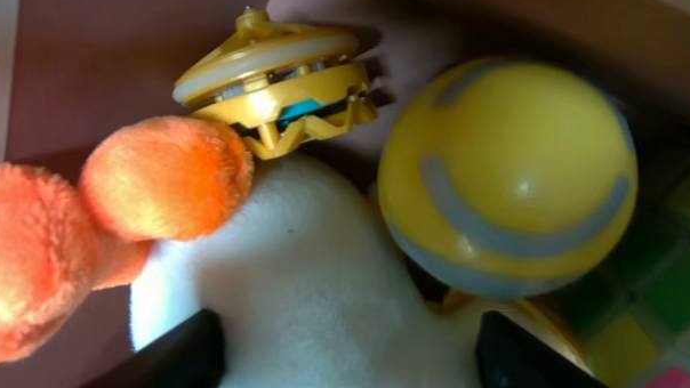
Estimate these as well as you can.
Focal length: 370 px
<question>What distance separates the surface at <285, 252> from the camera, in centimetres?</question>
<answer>8.3 cm</answer>
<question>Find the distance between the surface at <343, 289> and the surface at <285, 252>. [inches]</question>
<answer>0.6 in</answer>
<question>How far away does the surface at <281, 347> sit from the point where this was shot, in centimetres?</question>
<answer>7.8 cm</answer>
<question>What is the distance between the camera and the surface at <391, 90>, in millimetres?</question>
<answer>123 mm</answer>
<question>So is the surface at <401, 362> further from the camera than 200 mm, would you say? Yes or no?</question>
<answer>no</answer>
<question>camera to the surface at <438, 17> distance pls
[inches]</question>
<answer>4.4 in</answer>
